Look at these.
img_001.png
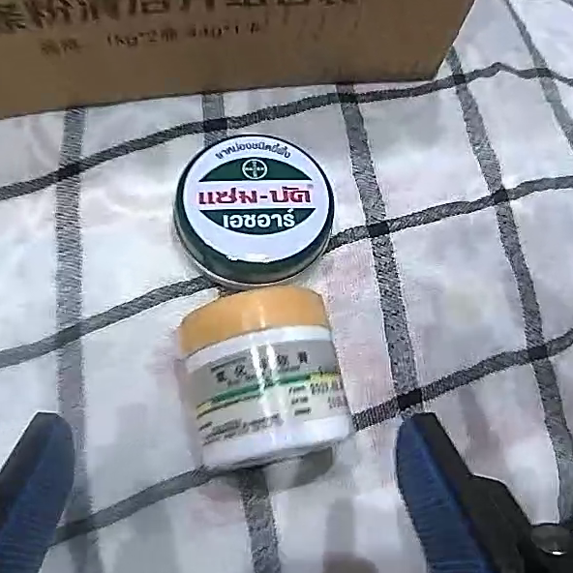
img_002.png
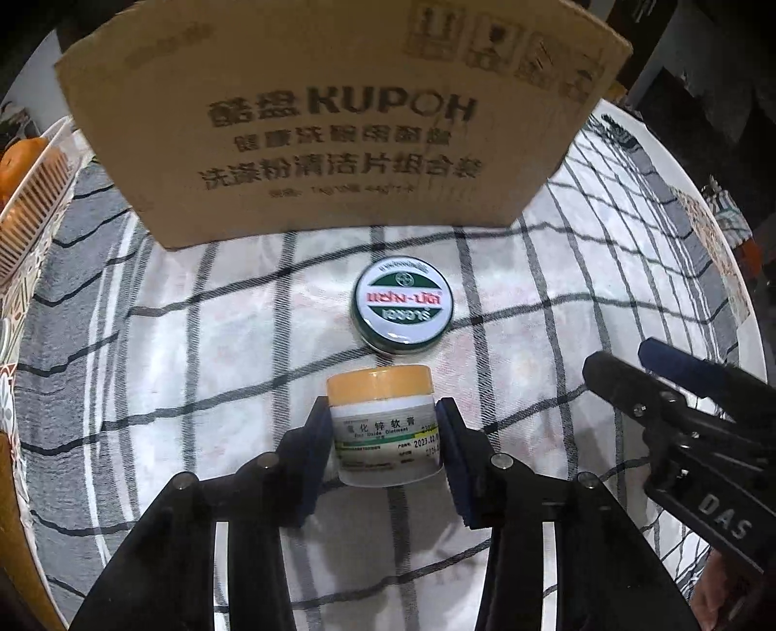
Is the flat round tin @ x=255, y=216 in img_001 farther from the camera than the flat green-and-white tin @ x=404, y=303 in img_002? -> Yes.
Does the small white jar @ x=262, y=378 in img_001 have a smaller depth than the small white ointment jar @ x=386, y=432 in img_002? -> No.
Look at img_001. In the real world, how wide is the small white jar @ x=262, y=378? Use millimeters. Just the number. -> 41
